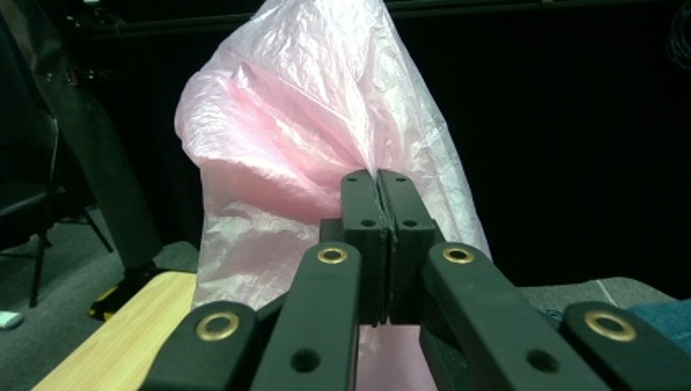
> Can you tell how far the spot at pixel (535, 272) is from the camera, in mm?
It's roughly 1158 millimetres from the lens.
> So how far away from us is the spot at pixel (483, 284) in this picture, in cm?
Approximately 6.6 centimetres.
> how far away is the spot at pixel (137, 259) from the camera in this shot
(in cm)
Looks like 145.4 centimetres.
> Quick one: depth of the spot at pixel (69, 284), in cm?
The spot at pixel (69, 284) sits about 165.4 centimetres away.
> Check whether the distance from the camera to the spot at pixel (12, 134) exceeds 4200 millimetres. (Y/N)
N
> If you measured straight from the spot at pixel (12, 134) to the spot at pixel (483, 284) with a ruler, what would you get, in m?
~2.397 metres
